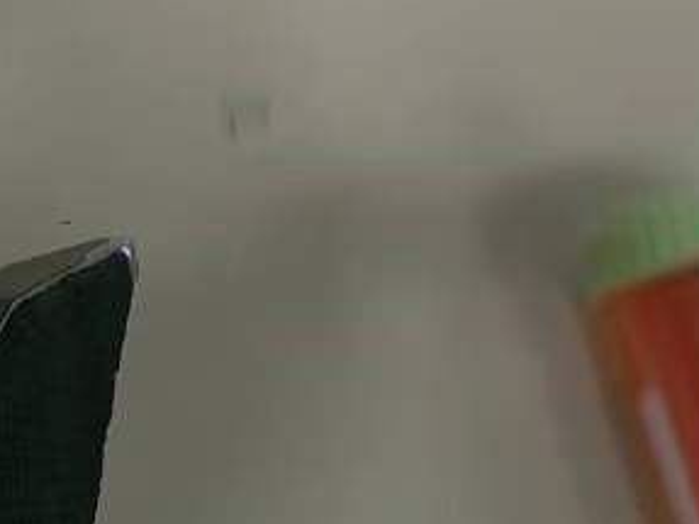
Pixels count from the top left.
what depth is the spot at pixel (x=563, y=435) at
(in cm) Just the number.
16.6
Distance of the spot at pixel (x=649, y=354) relative to the spot at pixel (x=563, y=435) (cm)? Just the number.
2.1
Estimate the distance between the camera and the spot at pixel (x=617, y=515). (in cm) Just the number.
16.3
Give an estimate of the distance between the spot at pixel (x=88, y=388) and the spot at pixel (x=1, y=318). (in cm) Just the number.
1.7
Seen from the camera, which is farther off, the spot at pixel (x=88, y=388) or the spot at pixel (x=649, y=354)?
spot at pixel (x=649, y=354)
Please report the distance between the lens and the spot at pixel (x=636, y=344). (in cm) Just the number.
15.8
Under 3cm from the camera, the spot at pixel (x=1, y=318)?
No.
How far is the spot at pixel (x=617, y=515) located from the spot at pixel (x=636, y=344) (cm)? Just the number.
2.9
